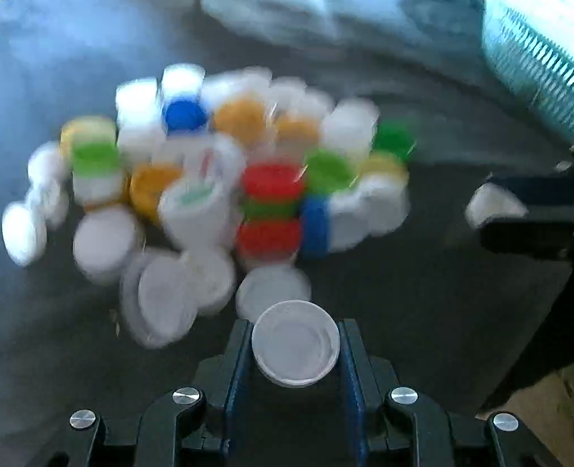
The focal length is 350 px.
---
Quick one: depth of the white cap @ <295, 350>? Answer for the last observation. About 11.1 centimetres.
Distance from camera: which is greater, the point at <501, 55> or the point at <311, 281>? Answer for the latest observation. The point at <501, 55>.
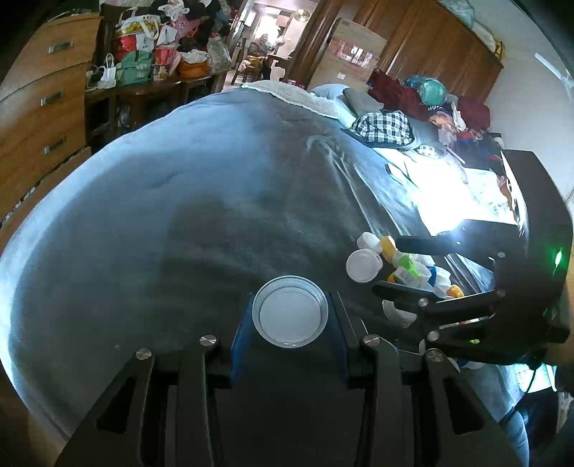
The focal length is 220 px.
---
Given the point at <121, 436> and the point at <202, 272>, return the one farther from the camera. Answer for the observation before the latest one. The point at <202, 272>.
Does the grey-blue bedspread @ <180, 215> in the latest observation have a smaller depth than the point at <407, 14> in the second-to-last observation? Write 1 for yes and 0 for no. 1
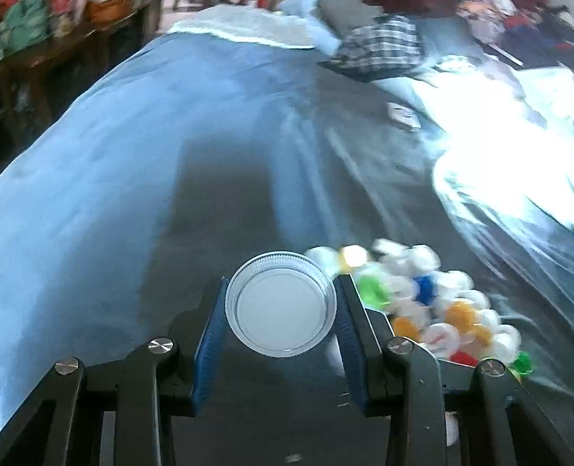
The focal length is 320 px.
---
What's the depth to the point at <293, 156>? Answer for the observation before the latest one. About 36.0 centimetres.
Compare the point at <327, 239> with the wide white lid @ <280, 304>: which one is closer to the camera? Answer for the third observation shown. The wide white lid @ <280, 304>.
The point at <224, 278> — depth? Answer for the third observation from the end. About 14.0 centimetres.
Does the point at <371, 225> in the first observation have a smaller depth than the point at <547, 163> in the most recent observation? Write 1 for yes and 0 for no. 1
